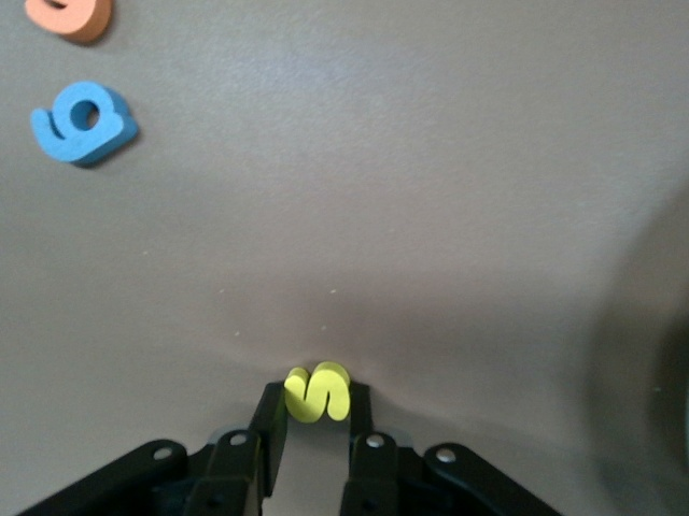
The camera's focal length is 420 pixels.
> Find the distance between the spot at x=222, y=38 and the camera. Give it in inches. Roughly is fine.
6
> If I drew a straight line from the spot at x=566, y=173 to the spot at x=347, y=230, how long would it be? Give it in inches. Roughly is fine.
3
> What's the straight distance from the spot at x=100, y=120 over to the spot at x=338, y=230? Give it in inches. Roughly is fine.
4
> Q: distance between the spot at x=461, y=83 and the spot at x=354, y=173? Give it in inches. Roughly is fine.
2
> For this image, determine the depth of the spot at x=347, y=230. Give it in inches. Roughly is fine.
6
